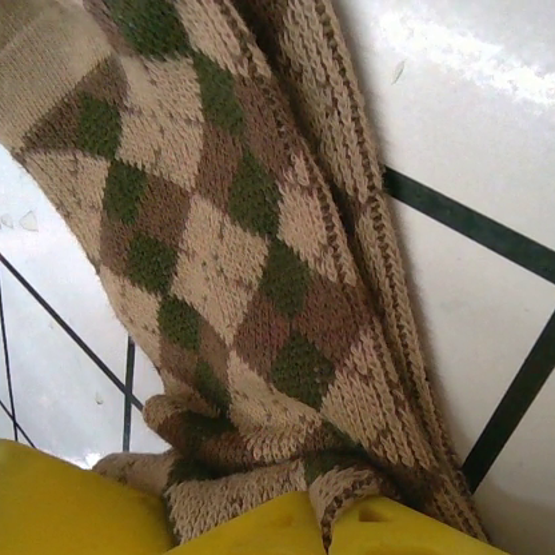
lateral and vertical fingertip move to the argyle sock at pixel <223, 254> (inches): left: 0.8; up: 1.6
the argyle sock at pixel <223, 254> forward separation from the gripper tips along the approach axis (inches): 1.1
